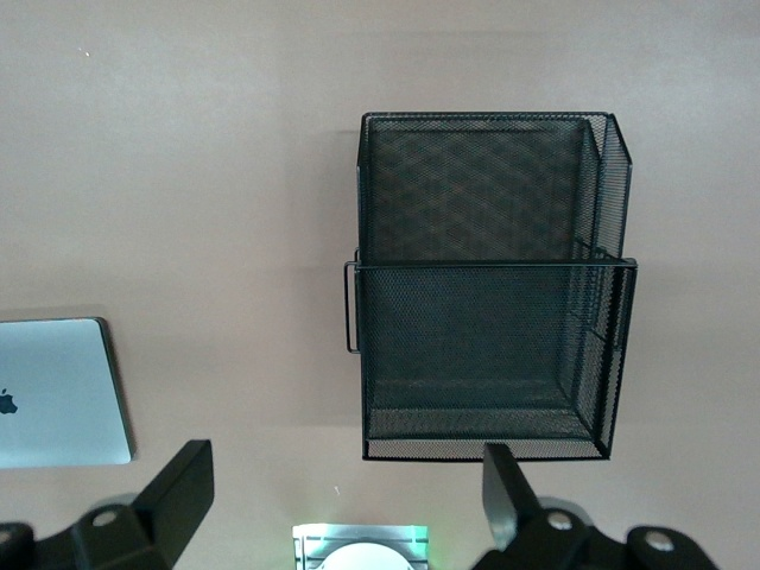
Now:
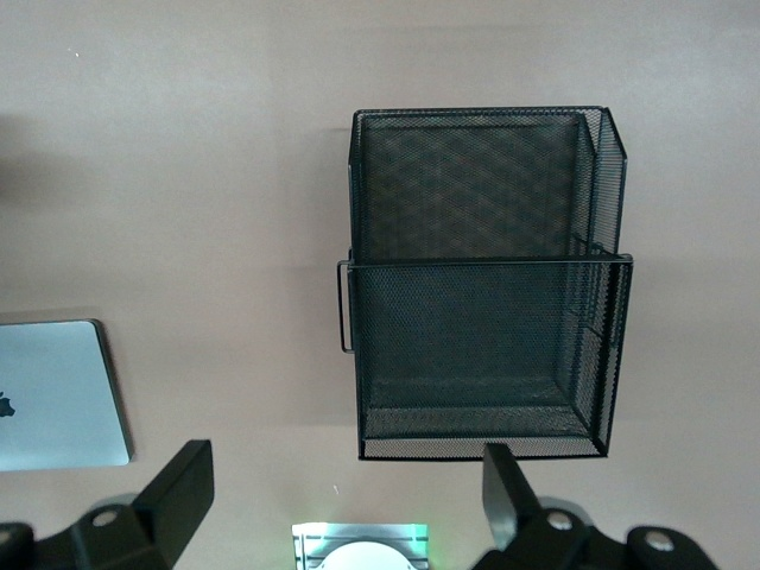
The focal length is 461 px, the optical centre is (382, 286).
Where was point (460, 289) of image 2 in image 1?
[463, 291]
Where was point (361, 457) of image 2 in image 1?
[365, 458]
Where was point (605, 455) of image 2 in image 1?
[607, 457]
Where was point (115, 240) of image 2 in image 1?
[121, 238]
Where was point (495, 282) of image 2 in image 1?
[499, 284]
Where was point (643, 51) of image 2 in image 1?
[647, 59]
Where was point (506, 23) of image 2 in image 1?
[513, 29]
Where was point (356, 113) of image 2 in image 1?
[365, 116]
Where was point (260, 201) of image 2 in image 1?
[267, 201]
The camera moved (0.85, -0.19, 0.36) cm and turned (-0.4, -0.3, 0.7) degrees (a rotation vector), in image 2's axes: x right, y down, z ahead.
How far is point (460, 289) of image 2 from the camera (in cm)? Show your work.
In image 1: (463, 291)
Lens distortion: small
Corrected for the turn = (463, 291) rotated by (0.4, 0.3, -0.7) degrees = (466, 287)
Parallax in x = 466 - 460 = 6 px, too small to triangulate
Depth by eye ~ 55.7 cm
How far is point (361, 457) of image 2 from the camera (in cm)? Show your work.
In image 1: (365, 458)
Lens distortion: small
Corrected for the turn = (365, 458) rotated by (0.4, 0.3, -0.7) degrees = (370, 454)
Parallax in x = 370 - 361 = 9 px, too small to triangulate
Depth by eye ~ 45.1 cm
